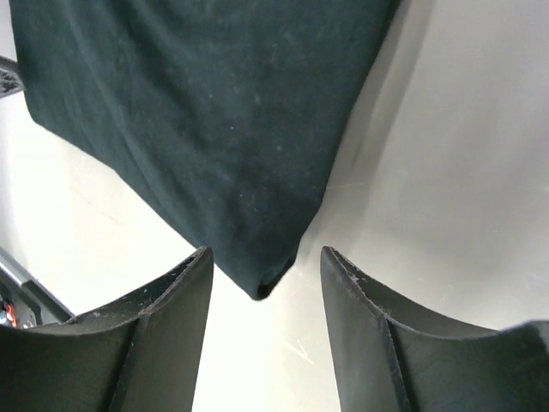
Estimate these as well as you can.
Would a 9 centimeters advance of the TCP along its approach vector fall short of the black cloth near 216,103? Yes or no?
No.
Please say if the black cloth near 216,103 is on the left or right of the tool.
left
